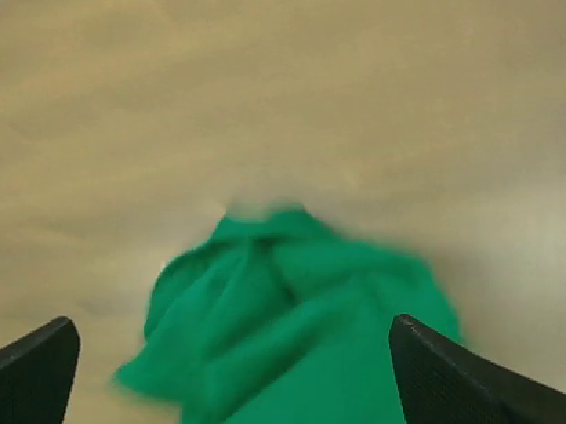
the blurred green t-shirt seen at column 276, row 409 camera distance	35.6cm
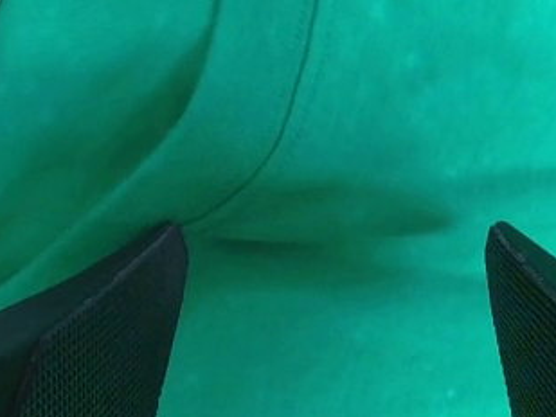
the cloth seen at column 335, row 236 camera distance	16.2cm
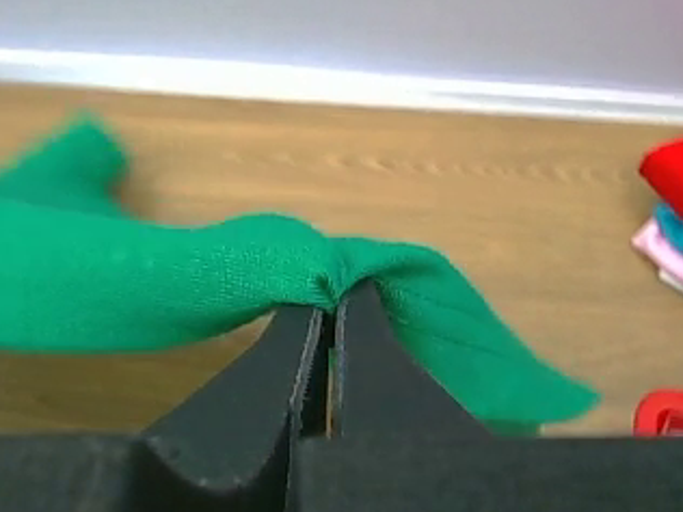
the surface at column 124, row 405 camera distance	66.5cm
